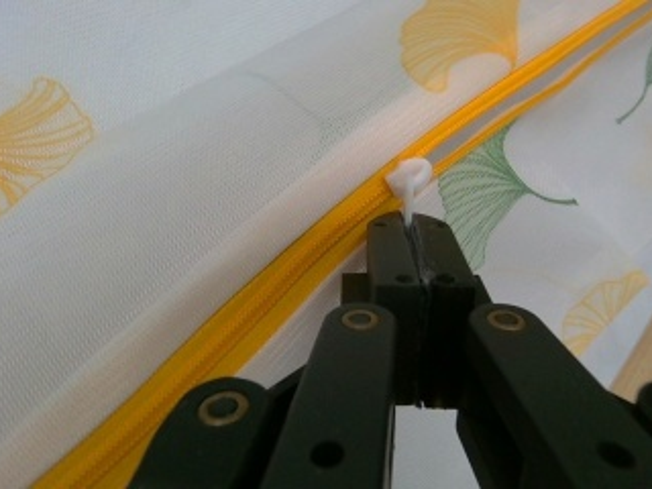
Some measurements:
Point 459,280 and the zipper at 235,314 sit about 52 mm from each other.
Point 288,392 and point 153,223 sit about 54 mm from each other.
Point 29,27 and point 412,322 sit about 124 mm from each other.
Point 540,76 and point 115,337 sit about 179 mm from each other.
